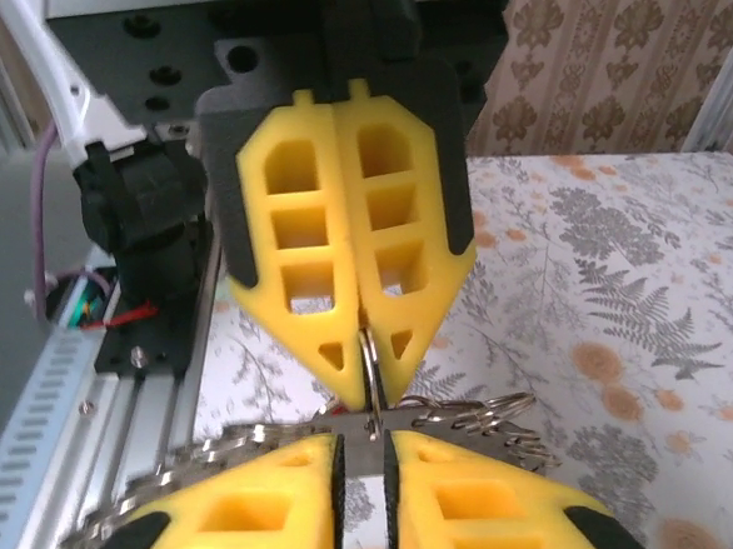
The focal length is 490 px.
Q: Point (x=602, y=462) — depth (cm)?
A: About 33.9 cm.
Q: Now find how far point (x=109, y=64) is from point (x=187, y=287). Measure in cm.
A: That's roughly 34.4 cm.
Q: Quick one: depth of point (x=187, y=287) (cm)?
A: It's 42.7 cm away.
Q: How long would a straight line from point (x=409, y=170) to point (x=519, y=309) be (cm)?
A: Somewhere around 37.8 cm.
